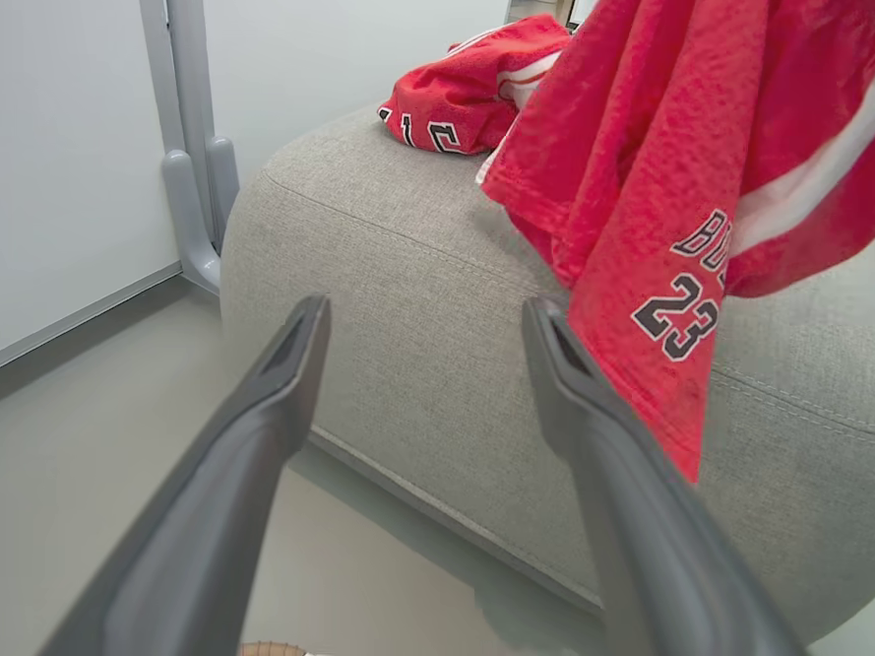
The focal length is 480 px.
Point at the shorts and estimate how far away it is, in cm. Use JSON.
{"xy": [707, 144], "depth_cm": 20.5}
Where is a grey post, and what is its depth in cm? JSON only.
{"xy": [195, 144], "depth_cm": 63.7}
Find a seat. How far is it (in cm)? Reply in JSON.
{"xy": [412, 273], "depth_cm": 34.5}
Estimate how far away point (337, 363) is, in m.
0.399
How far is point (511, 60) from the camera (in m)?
0.329
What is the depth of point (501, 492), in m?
0.369
